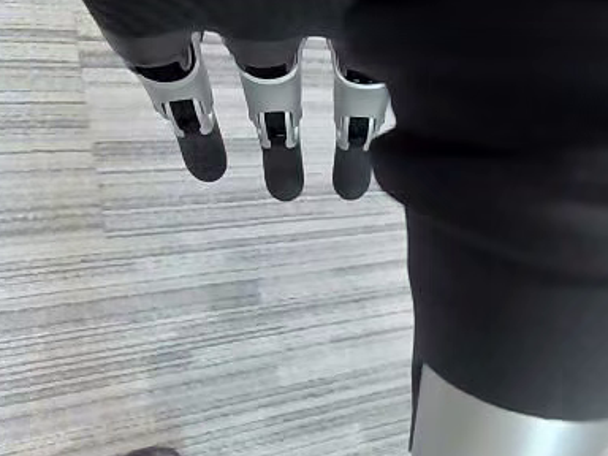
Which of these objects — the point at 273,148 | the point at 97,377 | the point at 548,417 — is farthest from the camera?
the point at 97,377

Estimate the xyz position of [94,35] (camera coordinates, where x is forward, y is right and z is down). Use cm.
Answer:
(60.9, -23.7, -22.0)

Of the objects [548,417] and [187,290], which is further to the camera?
[187,290]

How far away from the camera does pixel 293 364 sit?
569 mm

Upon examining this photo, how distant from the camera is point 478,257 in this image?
6.0 cm

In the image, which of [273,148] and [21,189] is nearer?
[273,148]

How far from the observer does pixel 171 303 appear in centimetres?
55.7

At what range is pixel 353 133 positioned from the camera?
162 millimetres

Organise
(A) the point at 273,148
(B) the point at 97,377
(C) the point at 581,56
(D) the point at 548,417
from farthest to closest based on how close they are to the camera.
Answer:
(B) the point at 97,377, (A) the point at 273,148, (D) the point at 548,417, (C) the point at 581,56

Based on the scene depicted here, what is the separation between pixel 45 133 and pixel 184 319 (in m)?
0.249

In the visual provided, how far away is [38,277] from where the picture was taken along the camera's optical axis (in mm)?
540

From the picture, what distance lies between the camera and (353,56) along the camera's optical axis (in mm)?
66

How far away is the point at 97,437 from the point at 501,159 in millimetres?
560

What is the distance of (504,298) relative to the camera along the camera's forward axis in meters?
0.061

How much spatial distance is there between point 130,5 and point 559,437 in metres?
0.096

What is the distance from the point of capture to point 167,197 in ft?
1.914

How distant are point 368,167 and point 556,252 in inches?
4.96

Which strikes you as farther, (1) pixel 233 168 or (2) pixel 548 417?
(1) pixel 233 168

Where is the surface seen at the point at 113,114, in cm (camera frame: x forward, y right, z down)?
(59.3, -21.3, -12.8)

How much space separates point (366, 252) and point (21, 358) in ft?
1.274

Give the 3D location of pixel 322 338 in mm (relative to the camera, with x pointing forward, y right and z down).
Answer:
(583, 23, 135)

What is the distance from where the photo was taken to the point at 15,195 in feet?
1.814

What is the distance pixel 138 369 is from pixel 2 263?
0.172 m
